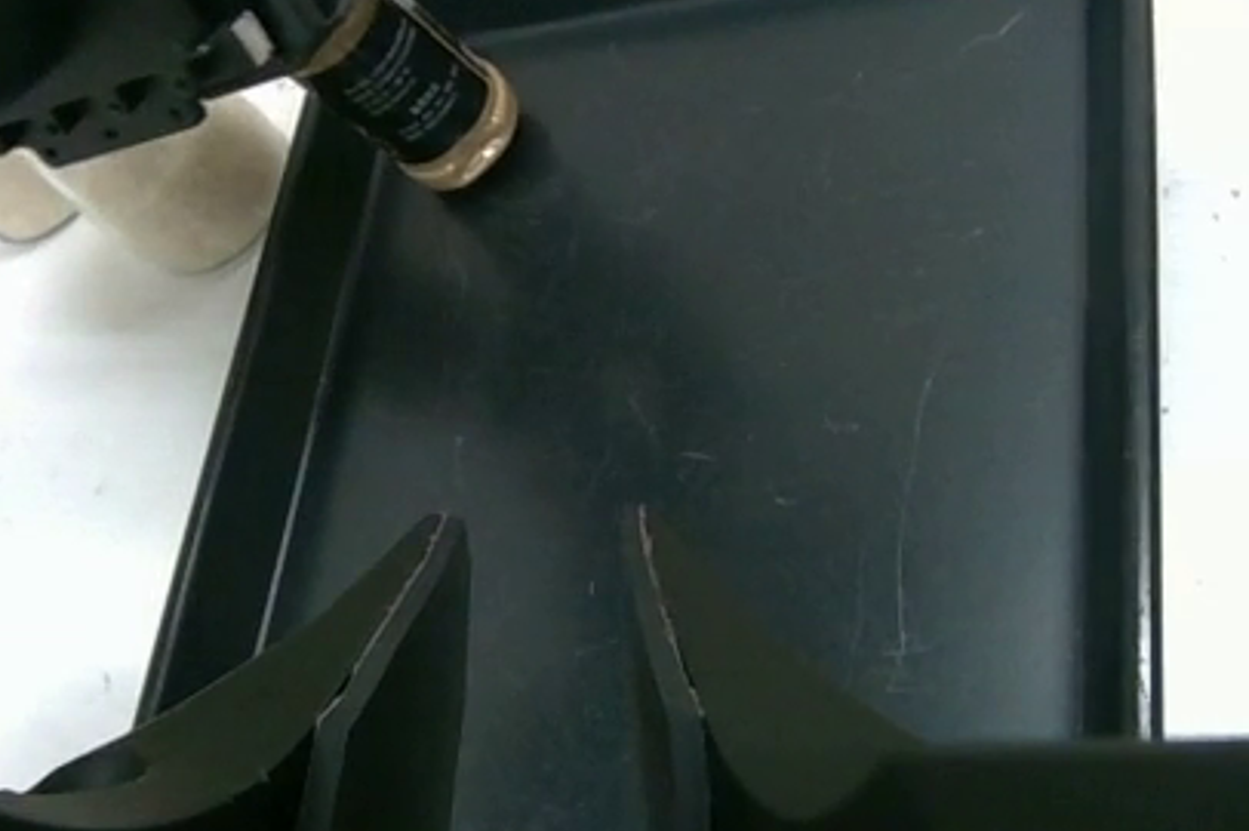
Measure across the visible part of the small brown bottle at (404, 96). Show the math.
Physical span ≈ 3.5 cm
Edges: (369, 138), (454, 40)
Span in the image = √((454 - 369)² + (138 - 40)²) = 130 px
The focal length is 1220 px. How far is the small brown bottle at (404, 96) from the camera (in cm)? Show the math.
Distance from the camera = focal length × physical span / span in the image = 1220 × 3.5 / 130 = 32.8 cm
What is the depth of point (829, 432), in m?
0.285
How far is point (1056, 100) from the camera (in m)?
0.293
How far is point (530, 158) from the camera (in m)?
0.359
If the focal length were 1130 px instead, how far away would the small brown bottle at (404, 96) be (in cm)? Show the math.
Distance from the camera = focal length × physical span / span in the image = 1130 × 3.5 / 130 = 30.4 cm
